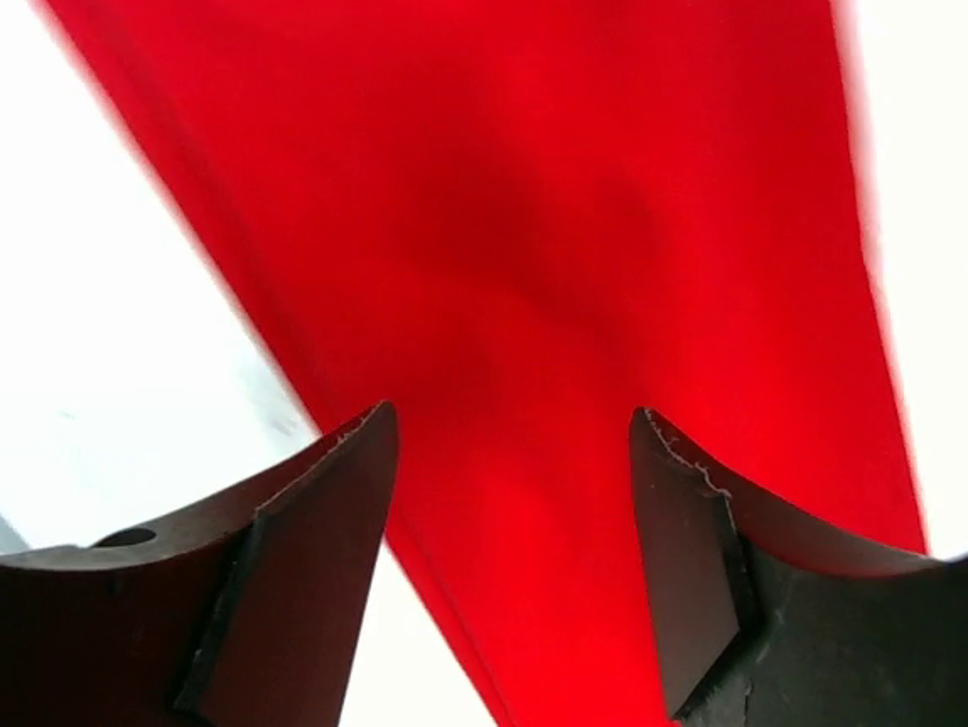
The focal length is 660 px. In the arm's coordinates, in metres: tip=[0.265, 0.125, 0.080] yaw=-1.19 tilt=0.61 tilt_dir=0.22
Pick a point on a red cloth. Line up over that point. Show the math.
Red cloth: pixel (518, 186)
Going straight down, the gripper lands at: (497, 344)
Gap right in the image ~ 0.006 m
Gap up in the image ~ 0.049 m
Image right, in the arm's axes = (cos(yaw), sin(yaw)) = (cos(-1.19), sin(-1.19)) = (0.372, -0.928)
Image up, in the arm's axes = (-sin(yaw), cos(yaw)) = (0.928, 0.372)
Move = gap right * image right + gap up * image up = 0.006 * (0.372, -0.928) + 0.049 * (0.928, 0.372) = (0.048, 0.013) m
Target = tip + move = (0.265, 0.125) + (0.048, 0.013) = (0.313, 0.138) m
Distance to move = sqrt(0.048**2 + 0.013**2) = 0.050 m
Lined up before moving (within 0.02 m)? 0.050 >= 0.02, so no
